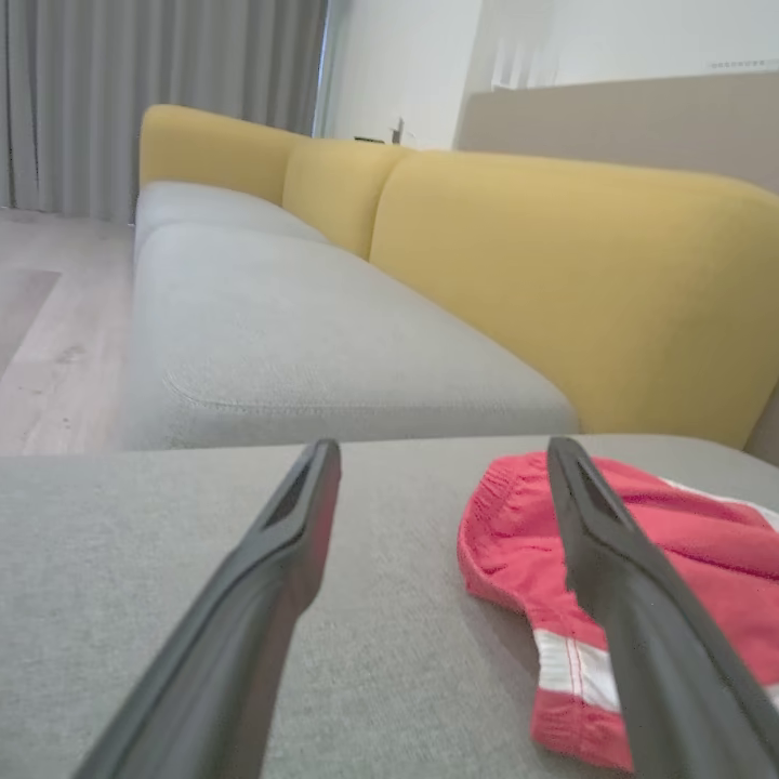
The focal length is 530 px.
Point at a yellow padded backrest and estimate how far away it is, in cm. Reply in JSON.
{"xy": [634, 272], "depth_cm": 73.5}
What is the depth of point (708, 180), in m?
0.731
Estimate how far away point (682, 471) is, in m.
0.521
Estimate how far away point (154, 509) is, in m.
0.278
